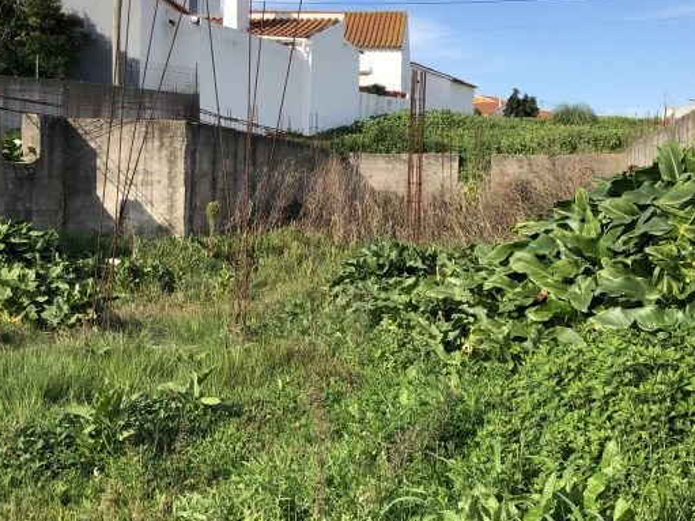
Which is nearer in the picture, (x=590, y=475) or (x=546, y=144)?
(x=590, y=475)

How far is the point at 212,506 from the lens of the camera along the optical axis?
287cm

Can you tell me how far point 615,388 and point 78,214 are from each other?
911 cm

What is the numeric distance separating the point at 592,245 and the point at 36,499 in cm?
305

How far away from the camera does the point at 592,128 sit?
21.6m

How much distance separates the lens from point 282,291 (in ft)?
25.8

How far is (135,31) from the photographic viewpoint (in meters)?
18.5

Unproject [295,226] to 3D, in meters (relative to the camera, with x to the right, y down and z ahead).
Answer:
(-0.70, -0.46, 11.60)

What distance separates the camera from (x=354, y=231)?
11467mm

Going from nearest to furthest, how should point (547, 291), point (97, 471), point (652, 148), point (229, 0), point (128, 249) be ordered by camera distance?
1. point (97, 471)
2. point (547, 291)
3. point (128, 249)
4. point (652, 148)
5. point (229, 0)

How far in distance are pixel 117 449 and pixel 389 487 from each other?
1.26 meters

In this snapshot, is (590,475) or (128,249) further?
(128,249)

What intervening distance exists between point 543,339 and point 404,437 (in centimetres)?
130

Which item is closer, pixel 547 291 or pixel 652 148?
pixel 547 291

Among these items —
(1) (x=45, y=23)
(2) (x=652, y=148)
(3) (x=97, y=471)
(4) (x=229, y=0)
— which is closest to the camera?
(3) (x=97, y=471)

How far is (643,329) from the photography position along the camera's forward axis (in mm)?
3662

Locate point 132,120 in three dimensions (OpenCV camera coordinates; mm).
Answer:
(-2821, -1840, 11164)

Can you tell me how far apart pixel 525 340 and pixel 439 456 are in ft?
4.49

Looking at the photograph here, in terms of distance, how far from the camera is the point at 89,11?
19.9 meters

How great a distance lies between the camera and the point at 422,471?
121 inches

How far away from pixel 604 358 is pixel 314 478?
1184mm

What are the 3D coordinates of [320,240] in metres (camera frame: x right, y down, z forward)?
(-0.35, -0.26, 10.92)

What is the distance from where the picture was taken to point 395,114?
24.9 meters
